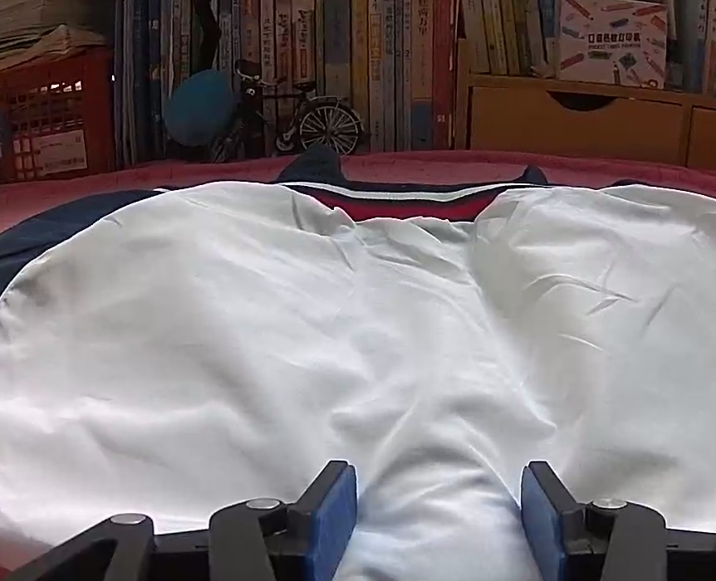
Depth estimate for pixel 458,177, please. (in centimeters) 54.6
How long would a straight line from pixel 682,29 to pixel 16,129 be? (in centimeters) 74.1
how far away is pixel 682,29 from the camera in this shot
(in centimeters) 57.8
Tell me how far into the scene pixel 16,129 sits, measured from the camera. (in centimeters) 59.7
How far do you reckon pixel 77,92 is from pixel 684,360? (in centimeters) 61.2
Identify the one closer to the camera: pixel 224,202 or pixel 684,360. pixel 684,360
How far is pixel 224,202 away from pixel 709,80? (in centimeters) 56.7
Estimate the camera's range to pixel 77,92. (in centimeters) 58.1
